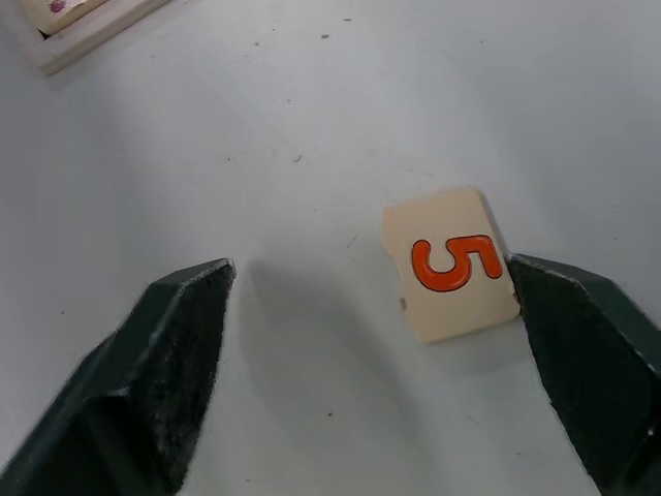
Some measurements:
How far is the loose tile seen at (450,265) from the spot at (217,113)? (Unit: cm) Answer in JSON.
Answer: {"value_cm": 8.3}
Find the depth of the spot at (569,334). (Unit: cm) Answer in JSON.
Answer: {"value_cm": 7.6}
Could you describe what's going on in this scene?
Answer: Two dark gripper fingers reach in over a pale, speckled surface, with a cream tile marked with a number beside the right one. Part of a light-coloured tray or frame holding another cream piece shows in the top left corner.
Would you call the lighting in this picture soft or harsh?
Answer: Soft
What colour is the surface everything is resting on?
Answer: Pale grey or white
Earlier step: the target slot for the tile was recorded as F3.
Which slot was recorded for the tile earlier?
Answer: Slot F3
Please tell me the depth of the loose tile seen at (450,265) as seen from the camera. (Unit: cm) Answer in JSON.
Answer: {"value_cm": 10.4}
